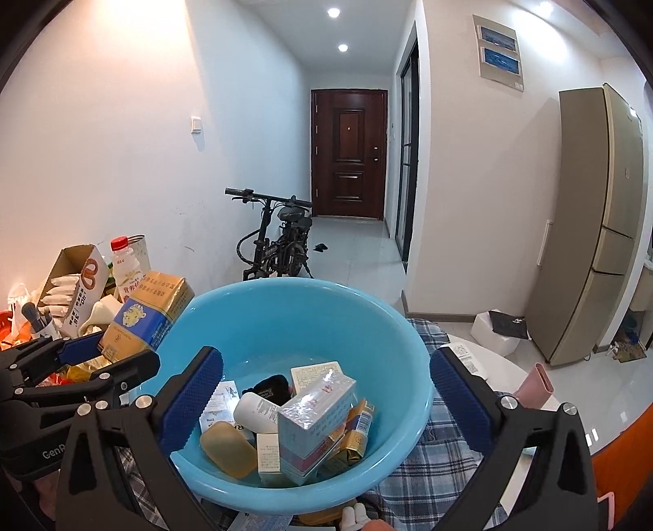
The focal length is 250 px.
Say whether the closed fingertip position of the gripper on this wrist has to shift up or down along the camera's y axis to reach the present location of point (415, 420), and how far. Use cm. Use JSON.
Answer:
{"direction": "down", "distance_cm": 7.4}

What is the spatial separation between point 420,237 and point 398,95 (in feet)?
7.329

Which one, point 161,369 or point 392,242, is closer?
point 161,369

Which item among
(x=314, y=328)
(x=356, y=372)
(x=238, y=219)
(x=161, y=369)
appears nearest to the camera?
(x=161, y=369)

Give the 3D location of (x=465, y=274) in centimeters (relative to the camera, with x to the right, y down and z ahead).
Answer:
(89.3, -1.0, 143.5)

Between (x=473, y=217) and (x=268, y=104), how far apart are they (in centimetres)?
195.0

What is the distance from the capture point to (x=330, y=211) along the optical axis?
4010 mm

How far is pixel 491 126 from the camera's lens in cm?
100.1

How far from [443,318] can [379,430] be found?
5.250 ft

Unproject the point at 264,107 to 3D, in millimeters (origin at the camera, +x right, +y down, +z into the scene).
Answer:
(-544, -1478, 1792)

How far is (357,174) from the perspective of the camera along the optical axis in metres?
3.681

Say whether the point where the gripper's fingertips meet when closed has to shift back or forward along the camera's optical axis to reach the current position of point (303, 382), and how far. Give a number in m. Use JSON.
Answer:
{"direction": "forward", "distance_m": 0.136}

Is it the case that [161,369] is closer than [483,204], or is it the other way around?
[161,369]

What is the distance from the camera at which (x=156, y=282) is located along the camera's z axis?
166mm

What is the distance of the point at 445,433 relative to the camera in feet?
0.784

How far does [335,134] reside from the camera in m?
3.442

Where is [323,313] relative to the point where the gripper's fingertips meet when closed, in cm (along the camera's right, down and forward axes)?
(-0.4, 1.5, 21.6)

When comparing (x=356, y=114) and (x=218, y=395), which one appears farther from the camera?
(x=356, y=114)

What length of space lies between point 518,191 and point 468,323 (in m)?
0.971

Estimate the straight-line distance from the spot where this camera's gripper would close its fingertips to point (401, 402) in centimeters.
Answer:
13.0

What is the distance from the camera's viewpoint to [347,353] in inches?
12.72

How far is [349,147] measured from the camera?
3510 mm

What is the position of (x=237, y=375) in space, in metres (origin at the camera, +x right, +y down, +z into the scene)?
(-0.128, 0.143, 0.325)

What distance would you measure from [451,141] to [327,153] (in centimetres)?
283.6

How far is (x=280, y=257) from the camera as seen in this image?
1758mm

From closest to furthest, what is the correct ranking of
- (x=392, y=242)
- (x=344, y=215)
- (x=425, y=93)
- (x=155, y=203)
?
(x=155, y=203), (x=425, y=93), (x=392, y=242), (x=344, y=215)

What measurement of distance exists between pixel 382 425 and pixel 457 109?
148.7cm
